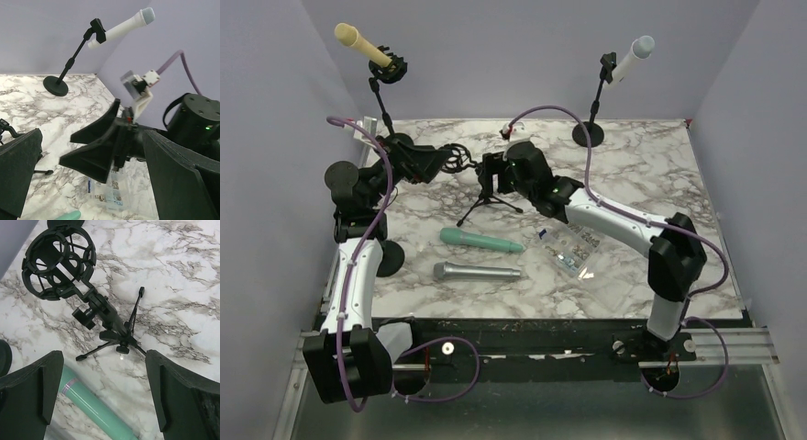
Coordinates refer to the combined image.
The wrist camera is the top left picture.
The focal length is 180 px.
Q: Checking: how far is the surface at (x=189, y=171) from the surface at (x=108, y=58)? No need to be exact.
A: 1.02 m
Q: Depth of the small green light at pixel (x=207, y=128) from the viewer? No need to be exact.
A: 0.24 m
Q: Work out how far the small green light at pixel (x=207, y=128) is from the white bracket at pixel (x=141, y=98). No need to be exact.
A: 0.09 m
Q: how far is the surface at (x=21, y=138) from the surface at (x=200, y=88) in real life
No need to be exact.
A: 0.85 m
Q: camera to the white bracket at pixel (x=141, y=98) distance pls
No need to be exact.
A: 0.27 m
